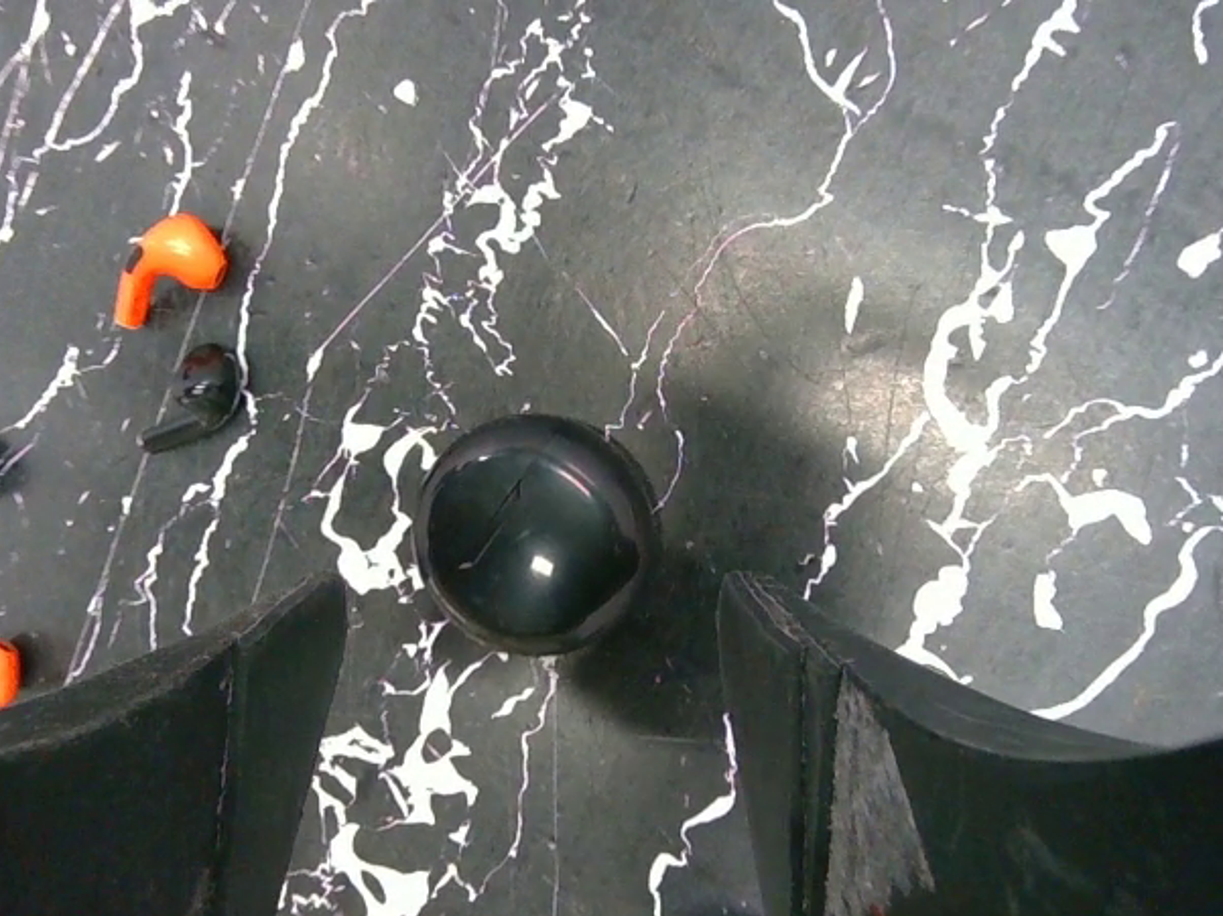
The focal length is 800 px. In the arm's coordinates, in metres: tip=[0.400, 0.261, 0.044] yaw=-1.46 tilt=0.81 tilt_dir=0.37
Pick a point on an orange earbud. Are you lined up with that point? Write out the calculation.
Orange earbud: at (177, 248)
Going straight down, the gripper lands at: (535, 581)
Gap right in the picture ≈ -0.082 m
Gap up in the picture ≈ 0.066 m
Picture right, in the arm's axes = (cos(yaw), sin(yaw)) = (cos(-1.46), sin(-1.46)) = (0.111, -0.994)
Picture up, in the arm's axes = (-sin(yaw), cos(yaw)) = (0.994, 0.111)
Move = gap right · picture right + gap up · picture up = -0.082 · (0.111, -0.994) + 0.066 · (0.994, 0.111) = (0.057, 0.089) m
Target = tip + move = (0.400, 0.261) + (0.057, 0.089) = (0.457, 0.350) m
Distance to move = √(0.057² + 0.089²) = 0.106 m
Lined up (within 0.02 m)? 0.106 ≥ 0.02, so no
